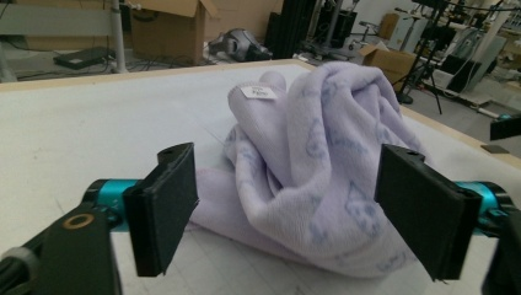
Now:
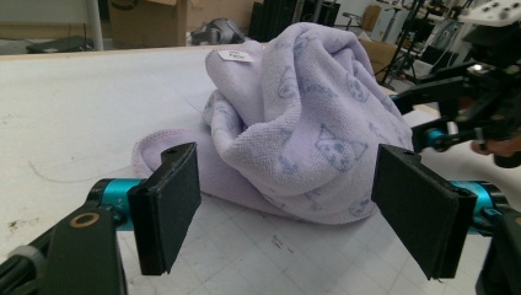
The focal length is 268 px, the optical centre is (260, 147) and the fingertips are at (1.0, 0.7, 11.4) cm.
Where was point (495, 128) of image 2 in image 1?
out of view
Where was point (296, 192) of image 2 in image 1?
[324, 256]
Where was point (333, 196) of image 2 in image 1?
[361, 256]
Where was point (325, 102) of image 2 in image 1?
[354, 158]
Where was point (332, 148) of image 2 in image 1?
[362, 211]
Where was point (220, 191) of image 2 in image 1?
[242, 236]
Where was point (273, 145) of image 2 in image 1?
[303, 214]
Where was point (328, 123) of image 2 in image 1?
[358, 181]
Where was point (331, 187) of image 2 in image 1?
[360, 250]
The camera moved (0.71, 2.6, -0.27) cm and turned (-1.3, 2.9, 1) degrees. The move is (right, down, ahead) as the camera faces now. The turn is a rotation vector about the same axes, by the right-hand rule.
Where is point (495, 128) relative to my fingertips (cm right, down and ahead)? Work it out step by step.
In image 1: out of view, so can't triangulate
Depth ≈ 21.2 cm
Right of the camera ≈ 18.8 cm
Down from the camera ≈ -1.5 cm
From the fingertips = (right, down, depth) − fingertips = (18.8, -1.5, 21.2) − (1.0, 0.7, 11.4) = (17.8, -2.2, 9.8) cm
Between the fingers? no
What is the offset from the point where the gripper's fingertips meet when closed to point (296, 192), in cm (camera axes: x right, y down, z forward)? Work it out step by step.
In image 1: (324, 256)
Lens distortion: small
With the camera's turn undone = (324, 256) rotated by (1.3, -2.9, -1) degrees = (311, 247)
Parallax in y = 247 − 192 = 55 px
Pixels from centre = 247 − 147 = 100 px
Depth = (focal length × move down − pixels from centre × move ahead) / parallax = (268 × 2.6 − 100 × (-0.27)) / 55 = (696.8 − (-27)) / 55 = 723.8 / 55 = 13.2 cm
Right of the camera = (x − centre x) × depth / focal length = (296 − 260) × 13.2 / 268 = 1.8 cm
Down from the camera = (y − centre y) × depth / focal length = (192 − 147) × 13.2 / 268 = 2.2 cm
From the fingertips = (right, down, depth) − fingertips = (1.8, 2.2, 13.2) − (1.0, 0.7, 11.4) = (0.8, 1.5, 1.8) cm
Between the fingers? no
